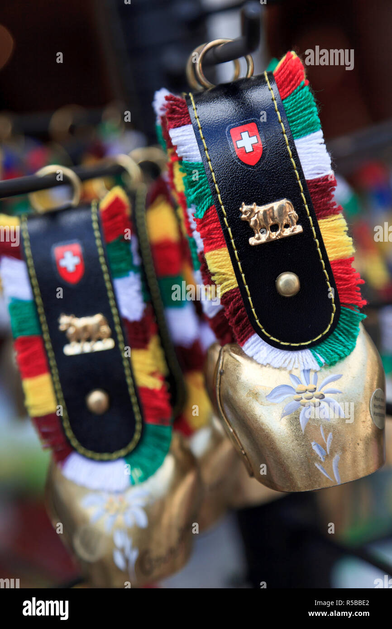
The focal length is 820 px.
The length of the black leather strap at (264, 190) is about 9.9 cm.
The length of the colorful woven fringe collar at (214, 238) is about 10.9 cm.
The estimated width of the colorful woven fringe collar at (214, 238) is 5.4 cm.
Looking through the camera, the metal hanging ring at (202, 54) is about 31.0 cm away.
